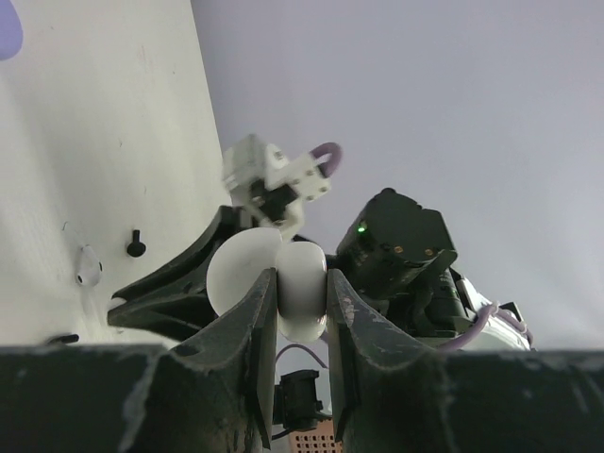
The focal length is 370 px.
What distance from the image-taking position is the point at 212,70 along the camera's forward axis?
2.508ft

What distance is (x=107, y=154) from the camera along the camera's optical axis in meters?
0.336

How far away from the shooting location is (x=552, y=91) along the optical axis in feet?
2.515

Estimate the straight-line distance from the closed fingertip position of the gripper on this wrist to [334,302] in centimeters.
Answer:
3.9

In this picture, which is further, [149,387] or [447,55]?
[447,55]

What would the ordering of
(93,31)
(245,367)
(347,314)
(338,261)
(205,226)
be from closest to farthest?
(245,367), (347,314), (338,261), (93,31), (205,226)

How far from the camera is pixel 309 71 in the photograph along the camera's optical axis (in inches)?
30.06

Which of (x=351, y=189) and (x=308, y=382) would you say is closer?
(x=308, y=382)

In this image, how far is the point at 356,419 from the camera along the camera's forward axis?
8.0cm

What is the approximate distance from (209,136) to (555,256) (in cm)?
82.5

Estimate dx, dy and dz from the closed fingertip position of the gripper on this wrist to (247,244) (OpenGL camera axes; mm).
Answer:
(-24, 11, -12)

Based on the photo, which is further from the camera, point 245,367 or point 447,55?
point 447,55

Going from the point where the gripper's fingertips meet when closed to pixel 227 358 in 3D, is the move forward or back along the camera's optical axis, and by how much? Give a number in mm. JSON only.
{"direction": "back", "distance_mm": 84}

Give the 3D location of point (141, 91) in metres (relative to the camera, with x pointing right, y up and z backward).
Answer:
(-0.194, 0.156, -0.424)

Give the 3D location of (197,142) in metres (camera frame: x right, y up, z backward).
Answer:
(-0.182, 0.138, -0.608)

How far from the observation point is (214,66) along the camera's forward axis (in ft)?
2.502

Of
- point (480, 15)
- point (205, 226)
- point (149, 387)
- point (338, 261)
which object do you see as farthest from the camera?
point (480, 15)

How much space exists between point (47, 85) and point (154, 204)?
170 mm

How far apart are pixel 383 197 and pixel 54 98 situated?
256mm

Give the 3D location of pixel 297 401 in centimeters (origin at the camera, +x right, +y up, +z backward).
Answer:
(-1.6, -27.7, -57.7)

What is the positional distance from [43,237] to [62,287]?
3.7cm

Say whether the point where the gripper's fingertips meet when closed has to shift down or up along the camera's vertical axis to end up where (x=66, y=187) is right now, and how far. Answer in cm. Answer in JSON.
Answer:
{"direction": "up", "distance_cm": 4.8}

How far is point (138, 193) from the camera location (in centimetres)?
38.4

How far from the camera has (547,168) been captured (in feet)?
2.655

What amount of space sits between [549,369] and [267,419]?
0.092 m

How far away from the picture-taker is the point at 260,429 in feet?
0.290

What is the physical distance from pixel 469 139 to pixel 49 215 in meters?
0.779
